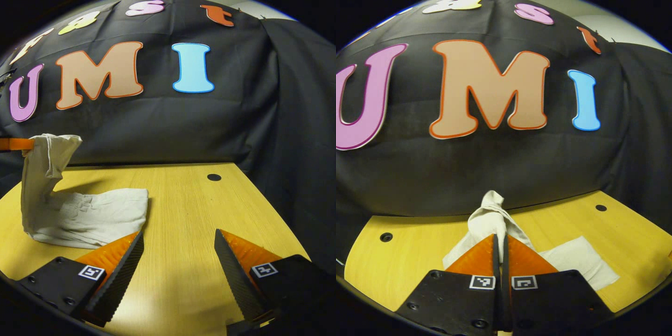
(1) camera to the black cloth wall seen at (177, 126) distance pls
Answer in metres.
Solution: 0.579 metres
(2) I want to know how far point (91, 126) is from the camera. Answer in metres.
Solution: 0.565 metres
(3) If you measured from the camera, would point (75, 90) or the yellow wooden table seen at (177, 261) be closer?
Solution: the yellow wooden table seen at (177, 261)
